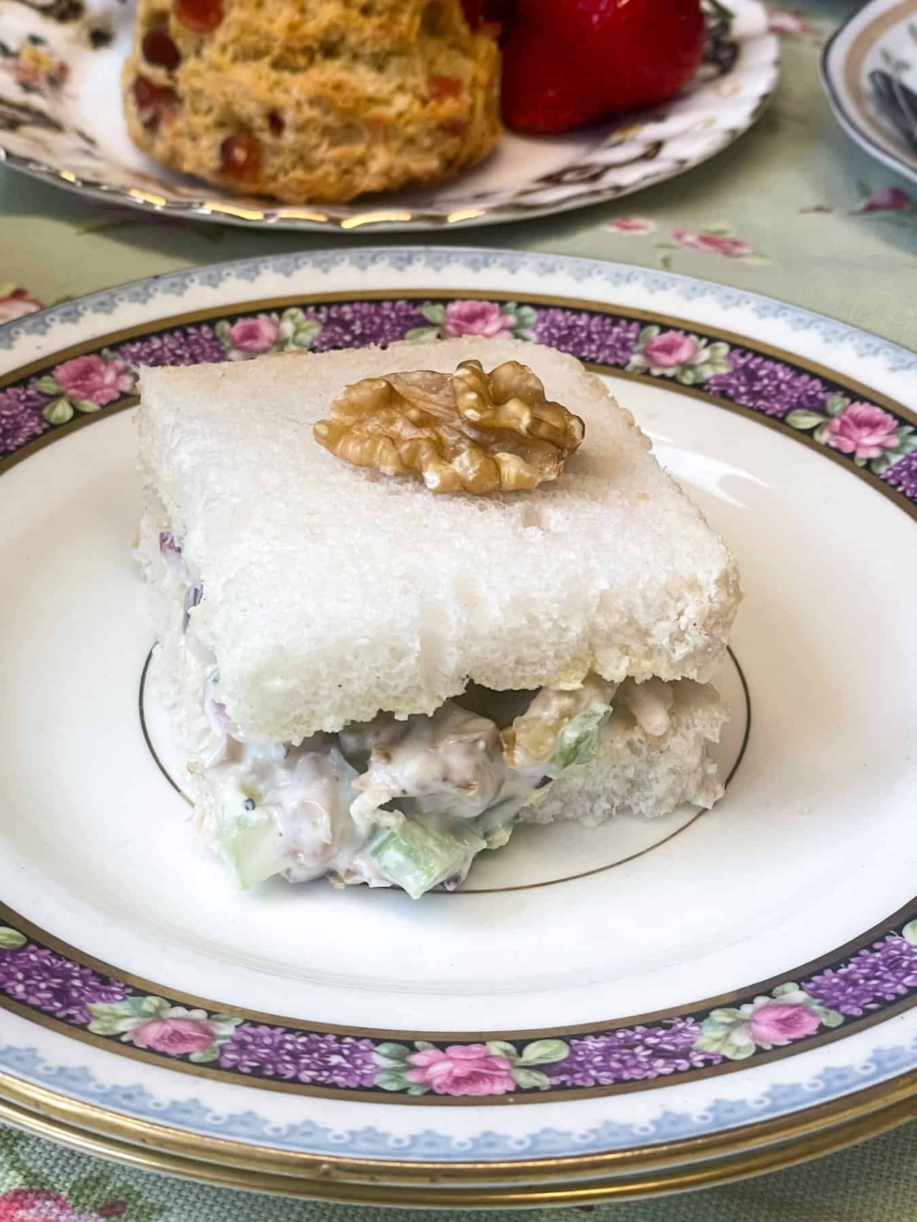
Measured end to end, the walnut garnish at column 454, row 427 is approximately 3.4 centimeters.
A gripper closing on the sandwich at column 421, row 606 needs an opening of about 6.9 centimeters.
Between the walnut garnish at column 454, row 427 and the top bread slice at column 414, row 552, the distance is 2.2 centimeters.
Along the camera's viewing axis, the top bread slice at column 414, row 552 is 26.0 centimeters out.
